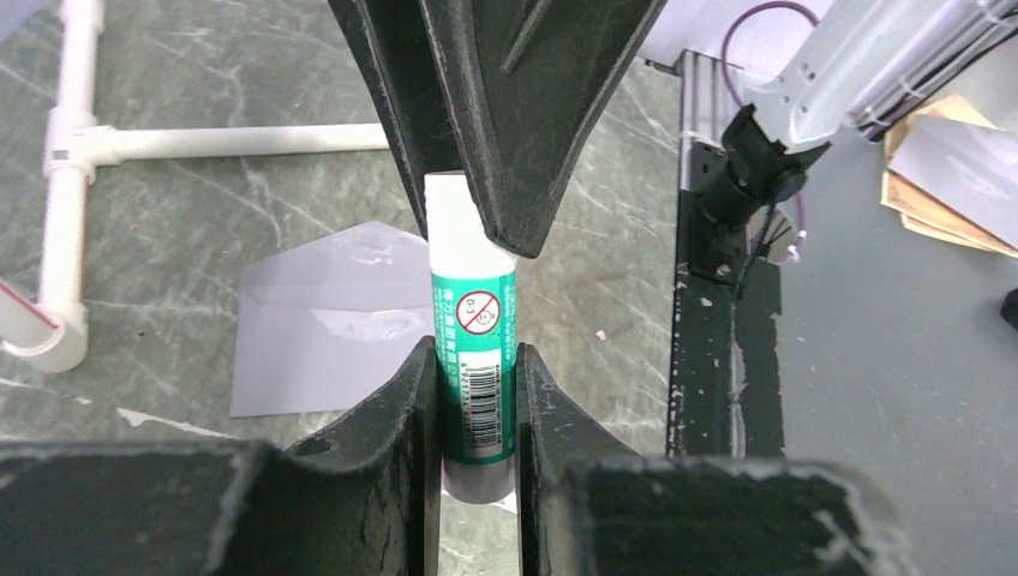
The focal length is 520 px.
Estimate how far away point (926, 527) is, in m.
0.487
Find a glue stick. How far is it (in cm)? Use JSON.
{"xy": [472, 264], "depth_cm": 11.0}
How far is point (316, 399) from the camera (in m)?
0.411
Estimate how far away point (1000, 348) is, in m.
0.620
